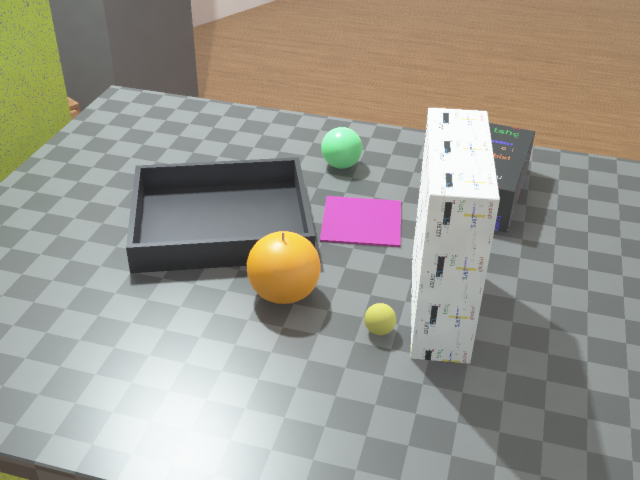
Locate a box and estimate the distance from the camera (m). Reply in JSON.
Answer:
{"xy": [452, 234], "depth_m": 0.706}

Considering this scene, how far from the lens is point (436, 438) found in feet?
2.363

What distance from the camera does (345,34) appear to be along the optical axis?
365.9 cm

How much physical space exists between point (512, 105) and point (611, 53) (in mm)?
763

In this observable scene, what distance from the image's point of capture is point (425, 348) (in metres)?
0.791

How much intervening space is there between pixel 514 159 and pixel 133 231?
0.484 meters

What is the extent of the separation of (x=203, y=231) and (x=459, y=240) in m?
0.375

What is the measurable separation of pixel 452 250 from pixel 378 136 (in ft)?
1.608

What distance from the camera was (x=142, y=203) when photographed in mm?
1017

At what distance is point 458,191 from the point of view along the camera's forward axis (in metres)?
0.687

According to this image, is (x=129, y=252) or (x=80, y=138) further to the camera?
(x=80, y=138)

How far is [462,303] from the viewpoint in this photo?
0.752 meters

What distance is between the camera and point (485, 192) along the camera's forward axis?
68.7 cm

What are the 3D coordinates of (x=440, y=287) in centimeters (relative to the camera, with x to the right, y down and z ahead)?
(11.4, 4.5, 74.3)

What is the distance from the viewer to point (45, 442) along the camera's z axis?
71.0 cm

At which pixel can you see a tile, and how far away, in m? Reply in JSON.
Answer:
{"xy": [361, 221], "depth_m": 0.991}

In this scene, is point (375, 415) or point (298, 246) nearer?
point (375, 415)

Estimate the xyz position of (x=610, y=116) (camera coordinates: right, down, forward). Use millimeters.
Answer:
(1121, -477, 3034)

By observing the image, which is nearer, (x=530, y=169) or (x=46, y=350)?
(x=46, y=350)
